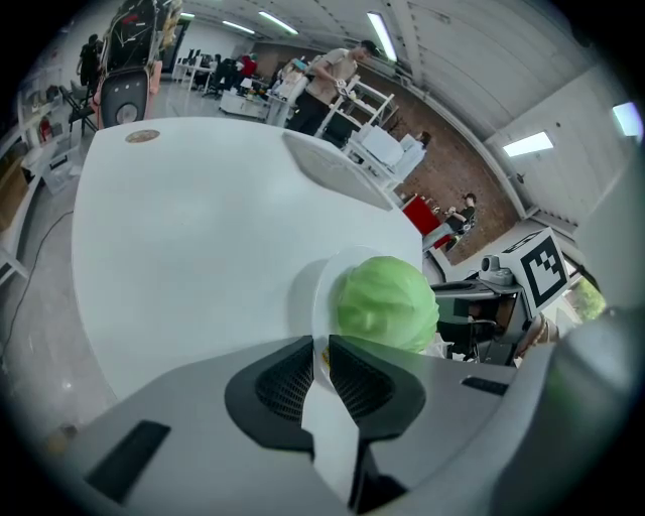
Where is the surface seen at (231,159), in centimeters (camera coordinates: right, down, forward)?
(-14.0, -15.7, 19.2)

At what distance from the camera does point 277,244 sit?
0.163 meters

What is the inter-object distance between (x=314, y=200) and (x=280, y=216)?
0.298ft

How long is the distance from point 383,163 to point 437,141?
2.758 meters

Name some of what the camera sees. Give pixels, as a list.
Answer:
- cabbage (385,305)

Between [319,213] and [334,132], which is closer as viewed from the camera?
[319,213]

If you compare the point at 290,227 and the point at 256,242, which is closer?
the point at 256,242

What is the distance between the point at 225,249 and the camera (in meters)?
0.127

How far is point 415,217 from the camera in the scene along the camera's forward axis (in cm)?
306.7

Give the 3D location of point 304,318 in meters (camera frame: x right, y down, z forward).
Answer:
(-0.015, 0.054, 0.133)

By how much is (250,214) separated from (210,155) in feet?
0.439

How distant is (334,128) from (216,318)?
4.056 m

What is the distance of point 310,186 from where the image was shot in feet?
0.888

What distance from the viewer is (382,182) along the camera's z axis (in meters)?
1.313

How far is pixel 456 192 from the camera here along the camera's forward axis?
8.831 feet

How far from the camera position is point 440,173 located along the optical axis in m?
2.720

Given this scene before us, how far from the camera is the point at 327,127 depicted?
9.234 ft

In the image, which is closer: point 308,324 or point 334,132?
point 308,324
